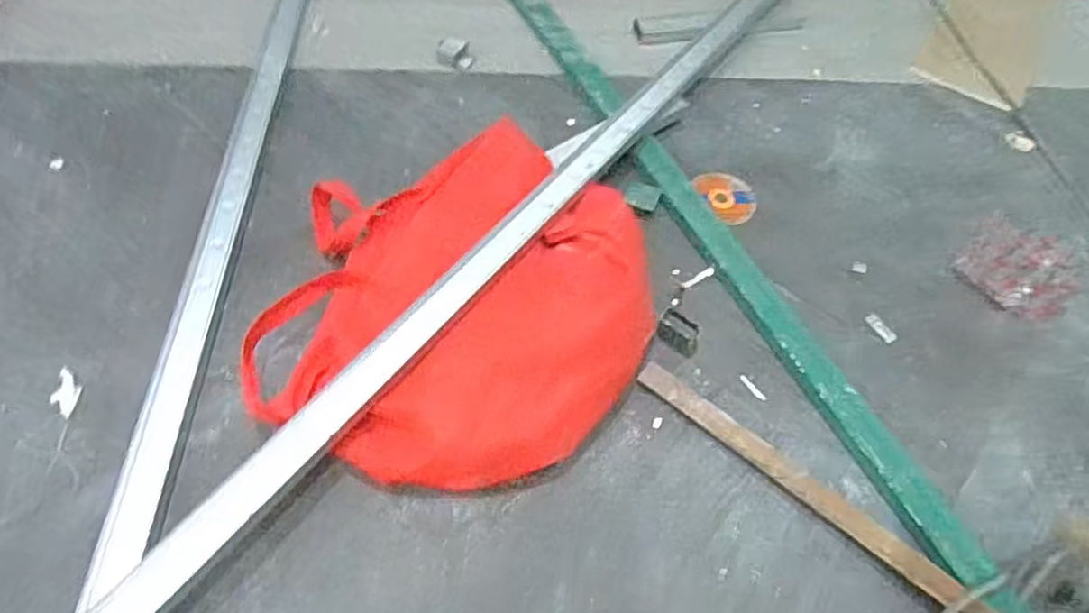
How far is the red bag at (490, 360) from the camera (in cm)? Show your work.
Opposite edges: (245, 332), (655, 330)
Real span ≈ 40.3 cm
Span in pixels = √((655 - 245)² + (332 - 330)²) = 410 px
Focal length ≈ 670 px
Distance = focal length × real span / span in pixels = 670 × 40.3 / 410 = 65.9 cm
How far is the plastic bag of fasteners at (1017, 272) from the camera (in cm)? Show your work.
Opposite edges: (975, 230), (1069, 302)
Real span ≈ 13.6 cm
Span in pixels = √((1069 - 975)² + (302 - 230)²) = 118 px
Distance = focal length × real span / span in pixels = 670 × 13.6 / 118 = 77.2 cm
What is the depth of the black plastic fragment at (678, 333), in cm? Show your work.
Opposite edges: (659, 320), (697, 346)
Real span ≈ 4.7 cm
Span in pixels = √((697 - 659)² + (346 - 320)²) = 46 px
Distance = focal length × real span / span in pixels = 670 × 4.7 / 46 = 68.5 cm
